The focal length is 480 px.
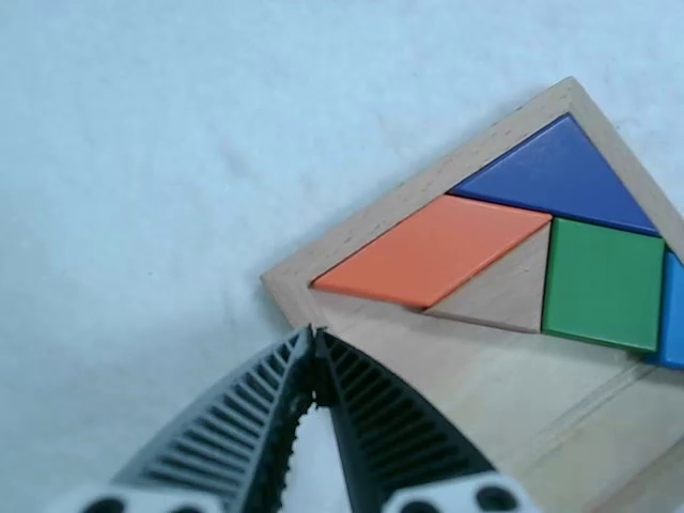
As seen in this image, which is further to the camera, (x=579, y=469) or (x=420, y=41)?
(x=420, y=41)

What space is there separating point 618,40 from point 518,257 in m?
0.092

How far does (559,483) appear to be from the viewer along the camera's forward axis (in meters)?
0.141

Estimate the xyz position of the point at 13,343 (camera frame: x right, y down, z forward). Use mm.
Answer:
(-95, 25, 140)

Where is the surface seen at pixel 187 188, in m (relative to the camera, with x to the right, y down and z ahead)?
(-0.048, -0.021, 0.151)

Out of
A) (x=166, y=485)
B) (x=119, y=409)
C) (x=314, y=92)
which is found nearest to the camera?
(x=166, y=485)

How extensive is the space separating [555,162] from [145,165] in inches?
5.01

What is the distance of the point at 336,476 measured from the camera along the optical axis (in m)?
0.138

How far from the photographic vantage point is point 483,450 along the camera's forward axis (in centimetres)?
14.2

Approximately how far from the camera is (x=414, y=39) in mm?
165

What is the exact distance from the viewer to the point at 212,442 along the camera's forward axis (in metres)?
0.089

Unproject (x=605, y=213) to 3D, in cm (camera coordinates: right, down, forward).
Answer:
(8.0, -1.3, 14.7)

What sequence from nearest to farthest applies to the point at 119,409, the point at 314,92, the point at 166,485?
the point at 166,485 → the point at 119,409 → the point at 314,92

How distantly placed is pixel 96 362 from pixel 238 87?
0.096 m

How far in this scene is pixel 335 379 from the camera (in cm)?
10.8

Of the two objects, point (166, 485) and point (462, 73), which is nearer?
point (166, 485)

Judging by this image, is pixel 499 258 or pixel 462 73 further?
pixel 462 73

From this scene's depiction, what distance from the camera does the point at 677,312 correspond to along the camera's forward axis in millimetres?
142

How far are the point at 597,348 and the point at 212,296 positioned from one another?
4.68 inches

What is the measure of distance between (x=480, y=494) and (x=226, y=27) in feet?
0.506

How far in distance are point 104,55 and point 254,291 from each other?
0.092m

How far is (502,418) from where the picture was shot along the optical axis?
14.3cm

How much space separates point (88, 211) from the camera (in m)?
0.148
